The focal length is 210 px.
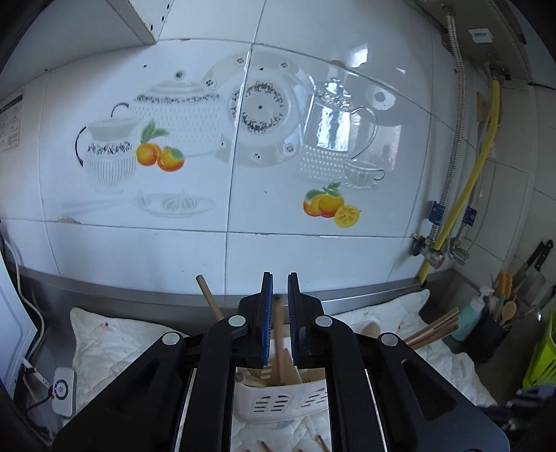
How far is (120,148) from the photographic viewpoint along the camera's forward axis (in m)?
0.199

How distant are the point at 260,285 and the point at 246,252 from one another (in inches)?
2.53

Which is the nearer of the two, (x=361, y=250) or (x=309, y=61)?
(x=309, y=61)

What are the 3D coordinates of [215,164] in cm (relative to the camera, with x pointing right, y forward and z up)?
(-7.8, 24.3, 7.3)

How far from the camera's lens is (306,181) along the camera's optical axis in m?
0.282

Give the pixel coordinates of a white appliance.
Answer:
(10, 313)

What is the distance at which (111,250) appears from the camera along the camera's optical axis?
24.2 centimetres

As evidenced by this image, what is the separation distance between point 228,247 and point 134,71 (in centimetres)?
27.5

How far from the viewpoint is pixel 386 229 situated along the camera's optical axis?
354 mm

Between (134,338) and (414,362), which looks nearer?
(414,362)

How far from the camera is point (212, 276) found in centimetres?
30.0

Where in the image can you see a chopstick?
(280, 344)

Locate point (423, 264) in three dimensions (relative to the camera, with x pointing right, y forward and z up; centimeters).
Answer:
(35.1, 43.7, -9.7)

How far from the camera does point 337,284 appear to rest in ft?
1.225

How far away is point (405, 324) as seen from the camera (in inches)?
16.78

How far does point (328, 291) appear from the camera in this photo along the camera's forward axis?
1.212 ft

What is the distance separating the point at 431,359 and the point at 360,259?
311mm

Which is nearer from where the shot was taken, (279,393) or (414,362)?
(414,362)

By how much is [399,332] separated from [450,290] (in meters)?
0.256
